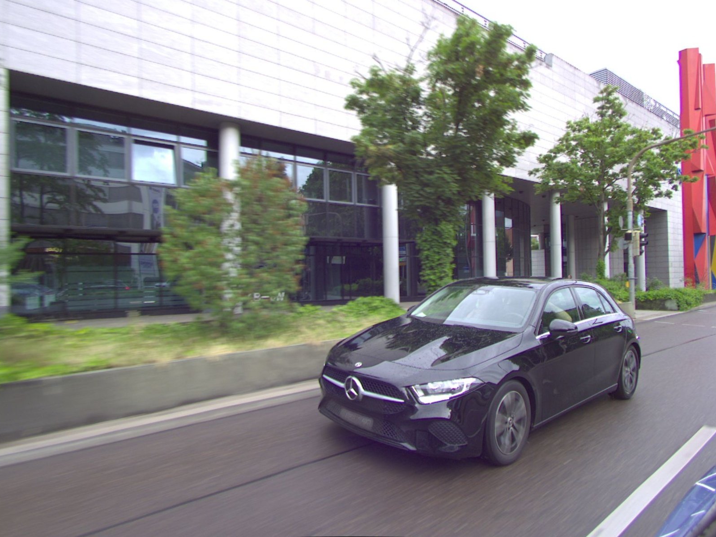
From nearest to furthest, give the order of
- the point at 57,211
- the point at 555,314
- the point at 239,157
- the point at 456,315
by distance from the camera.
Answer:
the point at 555,314, the point at 456,315, the point at 239,157, the point at 57,211

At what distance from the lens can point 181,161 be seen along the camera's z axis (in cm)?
1468

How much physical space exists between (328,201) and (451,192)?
718cm

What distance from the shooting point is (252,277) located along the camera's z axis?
6.97 metres

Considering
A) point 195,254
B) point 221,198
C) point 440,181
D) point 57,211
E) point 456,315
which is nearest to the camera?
point 456,315

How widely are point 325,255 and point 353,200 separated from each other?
10.5ft

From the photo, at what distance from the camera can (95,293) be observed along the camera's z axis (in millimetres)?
15109

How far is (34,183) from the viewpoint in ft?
39.8

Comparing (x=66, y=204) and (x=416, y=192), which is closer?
(x=416, y=192)

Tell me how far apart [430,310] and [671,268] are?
45.7 meters

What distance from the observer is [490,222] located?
79.5ft

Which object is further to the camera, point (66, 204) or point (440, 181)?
point (66, 204)

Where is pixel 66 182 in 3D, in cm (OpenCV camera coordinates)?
(-835, -238, 1261)

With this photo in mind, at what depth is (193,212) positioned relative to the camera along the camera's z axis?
7782mm

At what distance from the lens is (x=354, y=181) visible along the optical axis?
761 inches

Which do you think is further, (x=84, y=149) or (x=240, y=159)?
(x=84, y=149)

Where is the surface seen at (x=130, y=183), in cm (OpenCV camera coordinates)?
(-703, -253, 1366)

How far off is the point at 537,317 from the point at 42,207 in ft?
43.8

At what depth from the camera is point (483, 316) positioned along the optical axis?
457 centimetres

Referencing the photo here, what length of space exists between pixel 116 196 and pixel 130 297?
4001 millimetres

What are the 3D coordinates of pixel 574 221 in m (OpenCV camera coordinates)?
(20.92, -4.36, 43.08)

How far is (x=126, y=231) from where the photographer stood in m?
14.7

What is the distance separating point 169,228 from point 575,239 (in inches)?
1692
